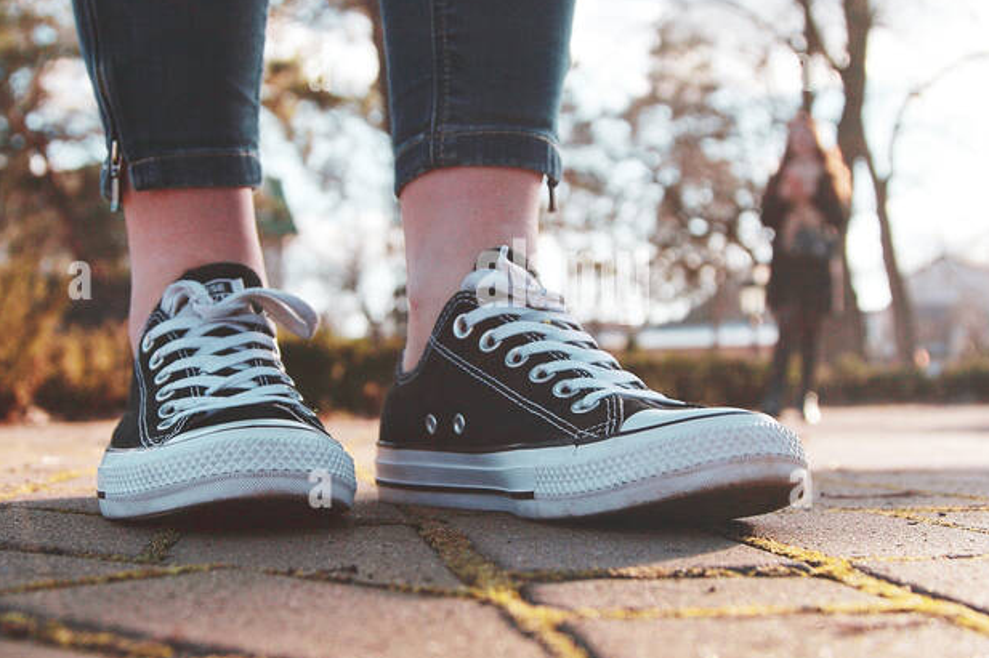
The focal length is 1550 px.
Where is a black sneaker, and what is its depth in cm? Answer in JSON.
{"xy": [563, 420], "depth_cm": 68.8}
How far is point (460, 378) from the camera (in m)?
0.739
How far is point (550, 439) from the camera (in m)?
0.692
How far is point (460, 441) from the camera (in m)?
0.740
